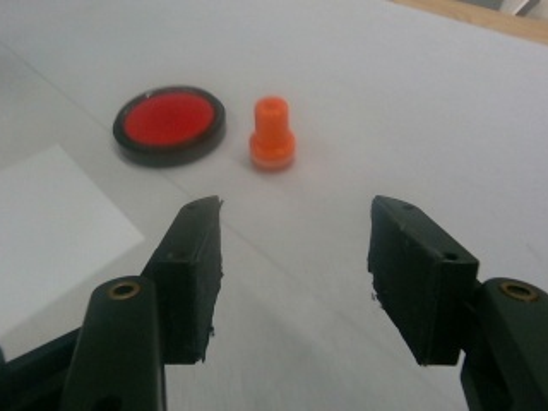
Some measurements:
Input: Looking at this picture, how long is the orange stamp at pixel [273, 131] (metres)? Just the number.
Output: 0.040
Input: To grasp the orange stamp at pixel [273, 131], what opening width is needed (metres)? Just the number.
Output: 0.023
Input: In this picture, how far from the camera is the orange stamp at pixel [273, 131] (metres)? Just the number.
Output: 0.199
